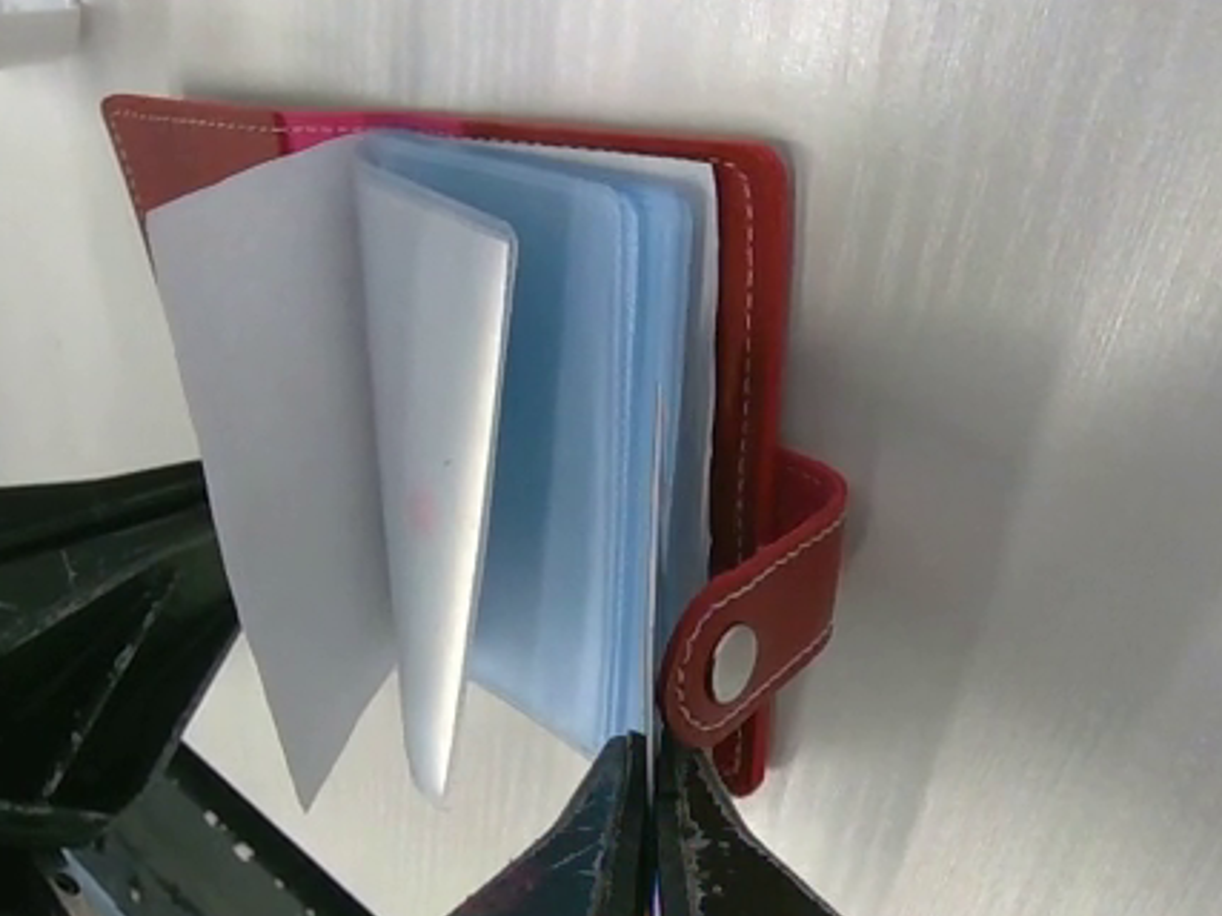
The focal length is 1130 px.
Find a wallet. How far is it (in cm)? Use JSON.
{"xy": [553, 299], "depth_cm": 15.5}
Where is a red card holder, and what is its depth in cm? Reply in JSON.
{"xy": [776, 499], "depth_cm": 16.0}
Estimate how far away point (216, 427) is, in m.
0.155
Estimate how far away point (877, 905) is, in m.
0.188
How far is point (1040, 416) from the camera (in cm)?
13.7
